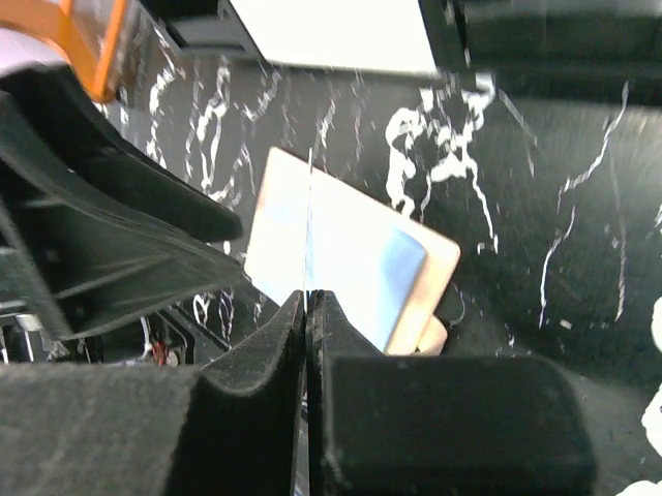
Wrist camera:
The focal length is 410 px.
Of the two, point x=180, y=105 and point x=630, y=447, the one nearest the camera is point x=630, y=447.
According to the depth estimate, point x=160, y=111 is 42 cm from the camera.
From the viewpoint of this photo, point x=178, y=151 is 40 cm away.
